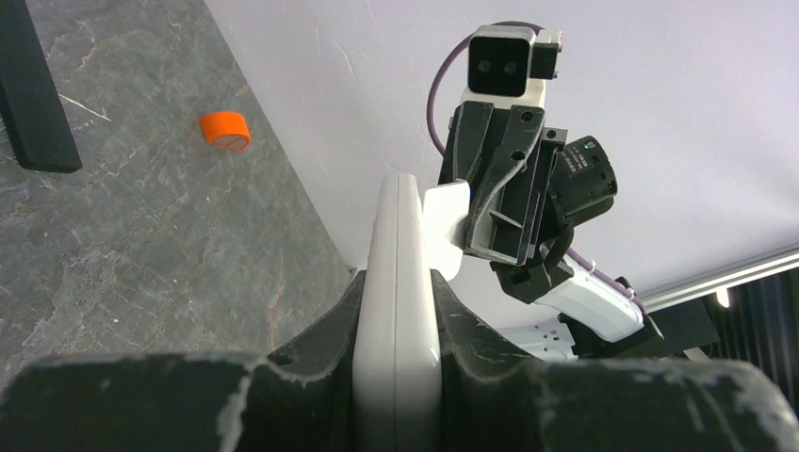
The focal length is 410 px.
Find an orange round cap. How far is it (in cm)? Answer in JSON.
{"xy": [225, 130], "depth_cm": 50.6}
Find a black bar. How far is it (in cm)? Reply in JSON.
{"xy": [32, 94], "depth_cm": 29.4}
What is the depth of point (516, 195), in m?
0.262
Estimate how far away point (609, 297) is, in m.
0.462
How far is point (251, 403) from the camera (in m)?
0.033
